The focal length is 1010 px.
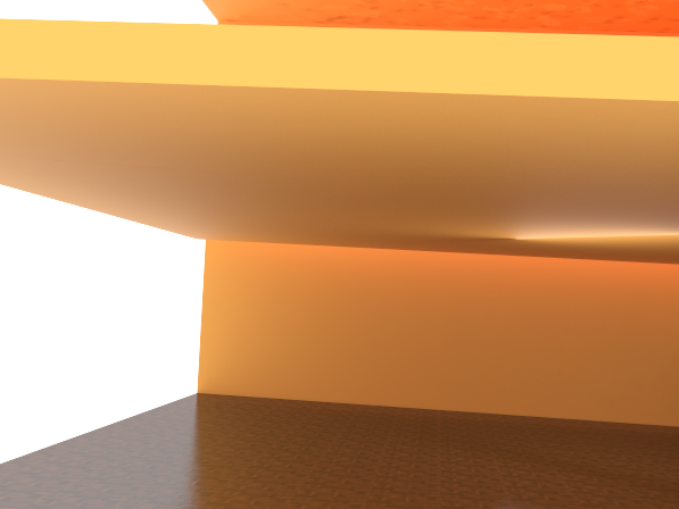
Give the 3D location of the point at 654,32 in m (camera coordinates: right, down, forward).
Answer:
(3.36, -2.36, 11.01)

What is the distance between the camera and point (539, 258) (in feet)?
36.1

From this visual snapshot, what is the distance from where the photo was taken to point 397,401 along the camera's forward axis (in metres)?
11.1

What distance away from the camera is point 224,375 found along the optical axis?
11.3m

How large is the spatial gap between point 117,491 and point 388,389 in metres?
5.83

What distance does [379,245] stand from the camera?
10.2 m

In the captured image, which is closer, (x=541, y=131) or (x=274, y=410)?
(x=541, y=131)

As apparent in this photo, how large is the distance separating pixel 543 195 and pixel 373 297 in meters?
6.20

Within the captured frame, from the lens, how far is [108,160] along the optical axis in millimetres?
4624

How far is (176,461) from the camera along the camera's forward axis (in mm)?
6630

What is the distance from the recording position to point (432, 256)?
11117mm

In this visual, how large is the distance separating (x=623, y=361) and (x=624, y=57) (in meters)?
8.62

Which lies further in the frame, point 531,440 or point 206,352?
point 206,352

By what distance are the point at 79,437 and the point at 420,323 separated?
4681 mm

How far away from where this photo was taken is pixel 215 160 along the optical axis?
4.41 meters

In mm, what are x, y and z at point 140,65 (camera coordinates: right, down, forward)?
(-557, -527, 2852)

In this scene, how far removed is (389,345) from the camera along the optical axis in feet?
36.5

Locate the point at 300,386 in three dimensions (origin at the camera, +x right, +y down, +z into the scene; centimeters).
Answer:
(-43, 148, 1118)

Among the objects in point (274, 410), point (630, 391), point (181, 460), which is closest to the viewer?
point (181, 460)

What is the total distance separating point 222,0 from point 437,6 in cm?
223

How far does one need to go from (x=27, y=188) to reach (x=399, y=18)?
19.3ft

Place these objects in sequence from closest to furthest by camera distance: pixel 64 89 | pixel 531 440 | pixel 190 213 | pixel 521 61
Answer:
pixel 521 61 → pixel 64 89 → pixel 190 213 → pixel 531 440

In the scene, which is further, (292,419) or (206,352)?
(206,352)
